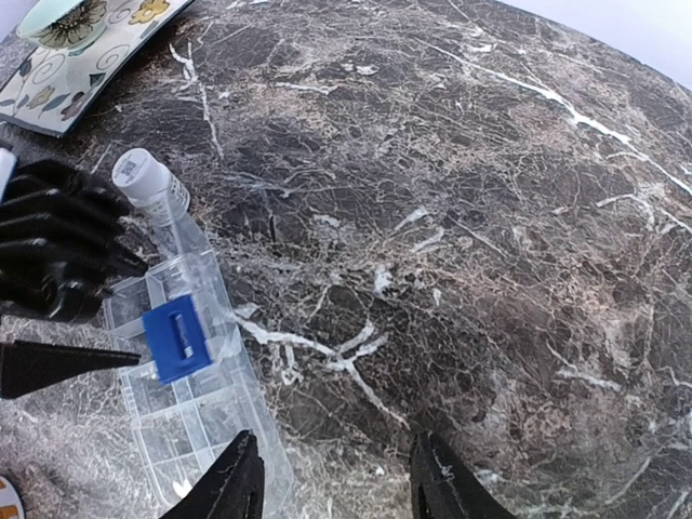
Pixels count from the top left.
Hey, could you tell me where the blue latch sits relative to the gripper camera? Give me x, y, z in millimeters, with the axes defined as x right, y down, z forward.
(-52, 22, 111)
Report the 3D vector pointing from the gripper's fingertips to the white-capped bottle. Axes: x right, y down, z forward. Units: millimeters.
(-101, -94, 82)
